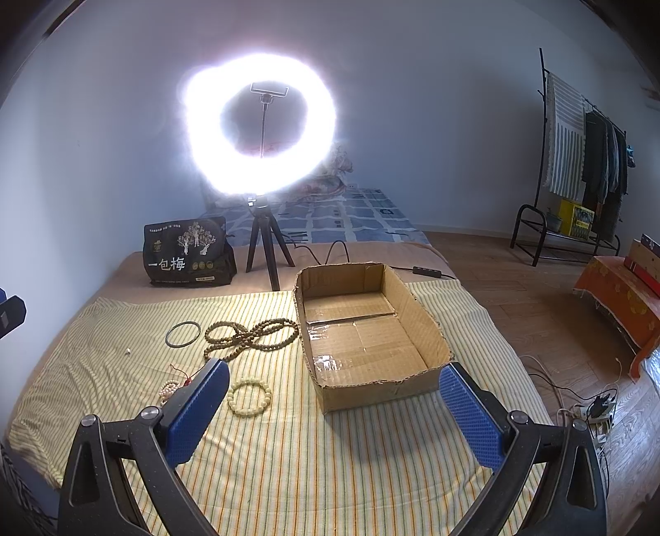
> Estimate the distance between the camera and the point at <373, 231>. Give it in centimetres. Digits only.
87
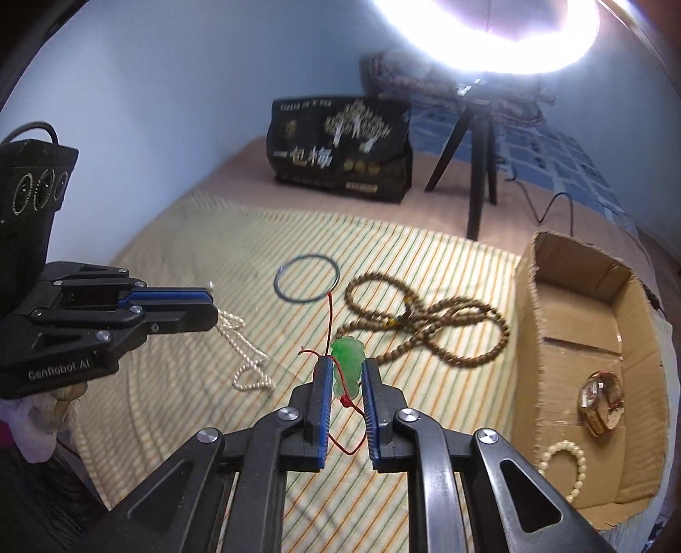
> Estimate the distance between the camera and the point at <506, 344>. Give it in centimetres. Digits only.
20
